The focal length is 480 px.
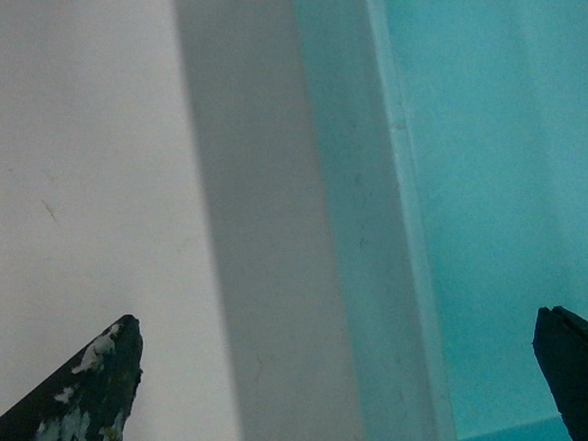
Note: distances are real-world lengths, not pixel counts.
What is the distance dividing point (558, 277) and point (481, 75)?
3.35 inches

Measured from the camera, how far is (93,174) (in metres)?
0.164

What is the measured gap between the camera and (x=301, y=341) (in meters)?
0.176

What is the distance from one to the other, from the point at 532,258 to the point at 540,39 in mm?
91

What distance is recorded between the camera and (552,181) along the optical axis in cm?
18.9

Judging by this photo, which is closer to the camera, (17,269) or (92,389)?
(92,389)

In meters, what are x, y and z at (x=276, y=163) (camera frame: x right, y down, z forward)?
(-0.006, -0.020, 0.173)

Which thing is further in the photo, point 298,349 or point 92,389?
point 298,349

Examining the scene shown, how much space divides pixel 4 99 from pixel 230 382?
0.402ft

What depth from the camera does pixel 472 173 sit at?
183 mm

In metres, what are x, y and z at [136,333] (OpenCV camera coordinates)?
(-0.031, 0.022, 0.095)

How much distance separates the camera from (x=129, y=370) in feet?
0.296

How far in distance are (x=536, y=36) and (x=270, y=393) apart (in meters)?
0.178

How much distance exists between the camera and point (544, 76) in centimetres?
19.4

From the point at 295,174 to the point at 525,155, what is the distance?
0.301 feet

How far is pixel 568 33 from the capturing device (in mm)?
200

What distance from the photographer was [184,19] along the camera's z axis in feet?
0.563

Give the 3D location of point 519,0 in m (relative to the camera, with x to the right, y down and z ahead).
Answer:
(0.093, -0.091, 0.197)

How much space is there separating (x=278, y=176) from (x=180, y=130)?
0.124 ft

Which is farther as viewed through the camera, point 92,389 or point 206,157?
point 206,157

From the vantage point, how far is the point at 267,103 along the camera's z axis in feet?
0.572
